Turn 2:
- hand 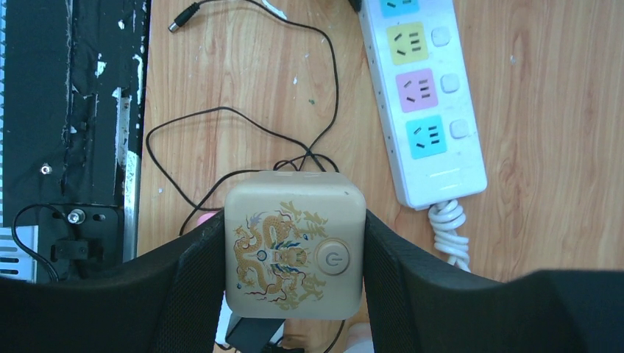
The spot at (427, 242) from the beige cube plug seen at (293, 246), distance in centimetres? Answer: About 23.6cm.
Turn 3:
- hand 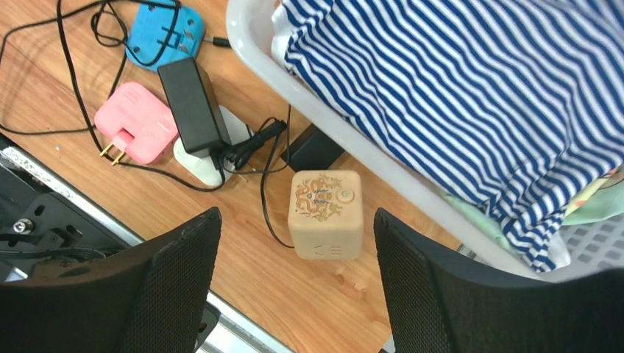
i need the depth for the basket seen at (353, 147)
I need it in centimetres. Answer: About 20.8cm.
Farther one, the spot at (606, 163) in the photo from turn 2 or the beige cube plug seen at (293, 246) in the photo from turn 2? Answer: The spot at (606, 163) in the photo from turn 2.
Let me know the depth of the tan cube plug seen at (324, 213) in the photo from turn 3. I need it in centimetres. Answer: About 24.2cm.
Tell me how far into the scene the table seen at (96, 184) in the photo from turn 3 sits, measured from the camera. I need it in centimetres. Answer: About 29.3cm.
